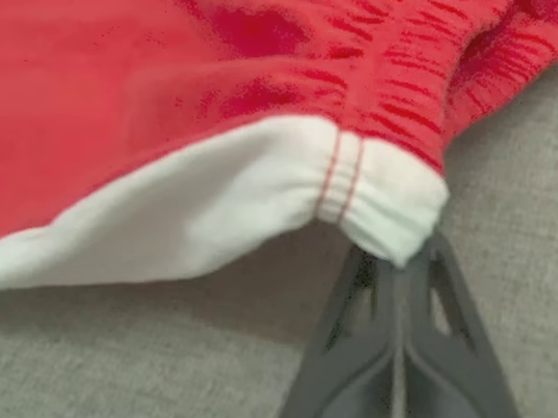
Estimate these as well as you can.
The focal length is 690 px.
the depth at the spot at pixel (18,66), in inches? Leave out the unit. 9.0
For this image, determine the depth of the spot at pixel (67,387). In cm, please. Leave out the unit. 14.5
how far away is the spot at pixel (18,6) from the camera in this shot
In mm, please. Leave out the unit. 257
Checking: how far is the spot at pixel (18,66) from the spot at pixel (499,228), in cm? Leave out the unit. 16.2
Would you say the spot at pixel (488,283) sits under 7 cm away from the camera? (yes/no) no
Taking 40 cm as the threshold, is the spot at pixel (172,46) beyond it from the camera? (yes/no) no
